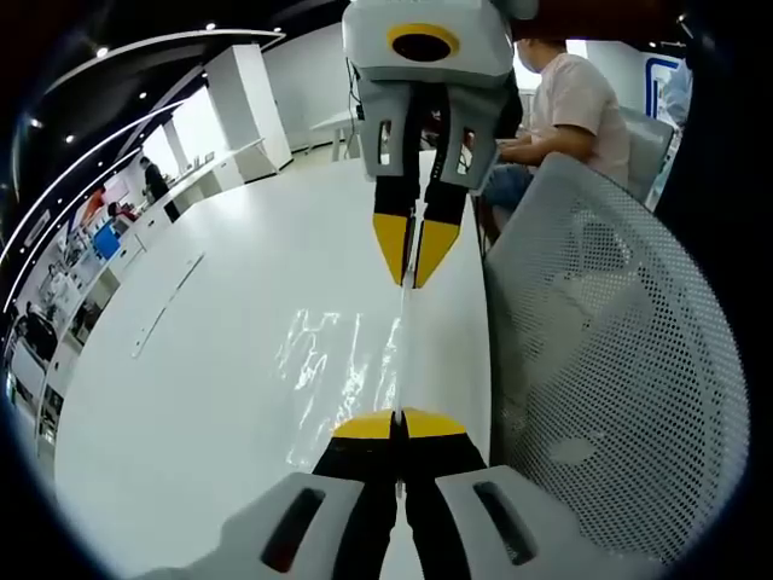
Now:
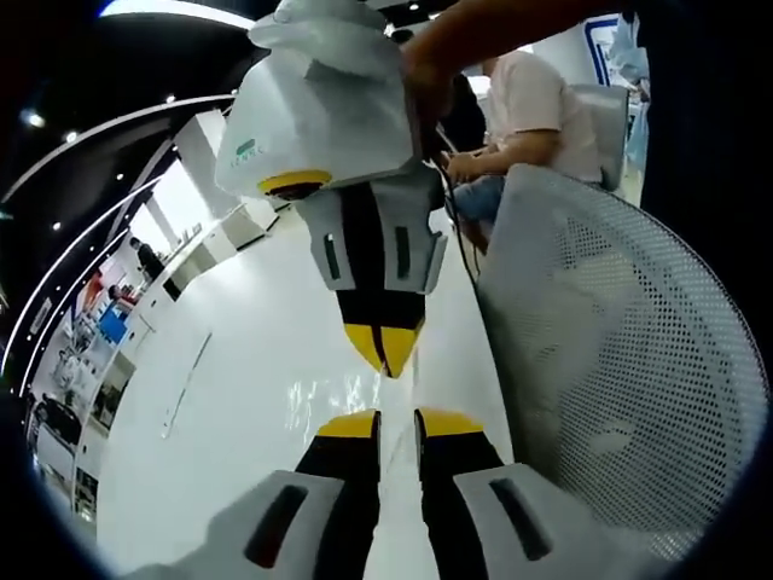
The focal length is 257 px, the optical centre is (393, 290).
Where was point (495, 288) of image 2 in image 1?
[501, 267]
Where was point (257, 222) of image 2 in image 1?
[271, 160]
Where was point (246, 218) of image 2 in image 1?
[262, 153]
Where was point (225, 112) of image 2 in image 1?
[264, 47]
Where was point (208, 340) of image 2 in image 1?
[199, 261]
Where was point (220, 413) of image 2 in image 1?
[197, 337]
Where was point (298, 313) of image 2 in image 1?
[298, 249]
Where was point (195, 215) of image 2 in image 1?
[210, 142]
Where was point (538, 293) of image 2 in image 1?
[547, 278]
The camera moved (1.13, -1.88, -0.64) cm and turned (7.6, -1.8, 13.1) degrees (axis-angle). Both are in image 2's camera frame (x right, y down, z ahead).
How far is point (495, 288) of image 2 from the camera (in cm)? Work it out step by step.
Match in image 1: (501, 267)
Lens distortion: too large to triangulate
Estimated depth ≈ 27.8 cm
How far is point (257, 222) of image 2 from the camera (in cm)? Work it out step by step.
Match in image 1: (271, 160)
Lens distortion: too large to triangulate
Estimated depth ≈ 369.6 cm
